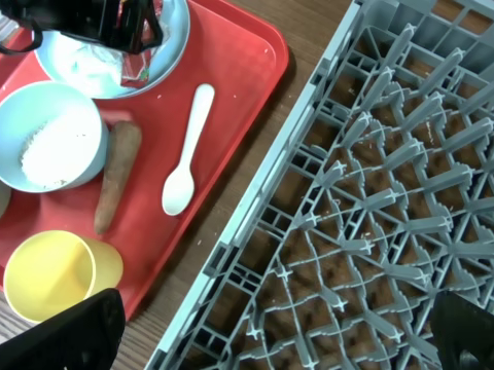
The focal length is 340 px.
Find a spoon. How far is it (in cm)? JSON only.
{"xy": [179, 184], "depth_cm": 36.9}
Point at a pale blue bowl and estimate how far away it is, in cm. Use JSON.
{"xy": [44, 101], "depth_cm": 36.2}
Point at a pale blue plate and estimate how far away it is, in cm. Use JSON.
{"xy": [99, 86], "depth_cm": 38.8}
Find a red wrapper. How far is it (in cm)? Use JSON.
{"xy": [135, 62], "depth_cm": 35.9}
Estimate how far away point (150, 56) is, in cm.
37.6
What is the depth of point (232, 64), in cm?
40.7
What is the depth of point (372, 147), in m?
0.392
